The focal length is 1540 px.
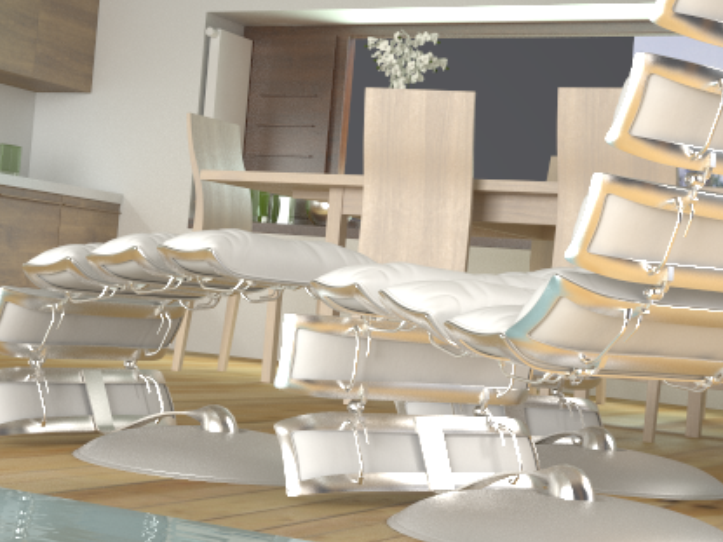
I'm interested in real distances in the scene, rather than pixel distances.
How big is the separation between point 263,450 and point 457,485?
37 cm

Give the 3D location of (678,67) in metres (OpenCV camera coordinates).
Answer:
(0.39, -0.25, 1.95)

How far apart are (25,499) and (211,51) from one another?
604cm

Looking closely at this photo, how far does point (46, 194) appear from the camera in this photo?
25.2 ft

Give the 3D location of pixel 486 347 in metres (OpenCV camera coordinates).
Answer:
(0.17, 0.11, 2.15)

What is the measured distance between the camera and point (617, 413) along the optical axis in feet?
19.0

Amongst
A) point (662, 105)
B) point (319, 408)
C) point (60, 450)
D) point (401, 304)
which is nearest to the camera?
point (662, 105)

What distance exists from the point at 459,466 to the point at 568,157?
218 cm

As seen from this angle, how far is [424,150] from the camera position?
493 cm

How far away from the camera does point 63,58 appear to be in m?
8.14

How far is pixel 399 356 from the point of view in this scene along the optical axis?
258 centimetres

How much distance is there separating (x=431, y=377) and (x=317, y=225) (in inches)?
207

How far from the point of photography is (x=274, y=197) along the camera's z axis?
26.4 ft

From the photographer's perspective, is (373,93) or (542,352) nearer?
(542,352)

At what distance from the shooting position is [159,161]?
8.16m

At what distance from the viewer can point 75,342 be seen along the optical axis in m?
3.05

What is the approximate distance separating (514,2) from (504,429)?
4.89 meters

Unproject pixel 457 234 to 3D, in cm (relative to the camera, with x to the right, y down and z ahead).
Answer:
(30, -12, 493)

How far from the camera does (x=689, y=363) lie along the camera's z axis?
226 centimetres

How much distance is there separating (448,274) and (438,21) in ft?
18.2

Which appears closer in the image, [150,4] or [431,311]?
[431,311]

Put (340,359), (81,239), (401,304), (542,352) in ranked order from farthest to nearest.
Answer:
1. (81,239)
2. (340,359)
3. (401,304)
4. (542,352)

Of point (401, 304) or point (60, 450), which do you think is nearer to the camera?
point (401, 304)
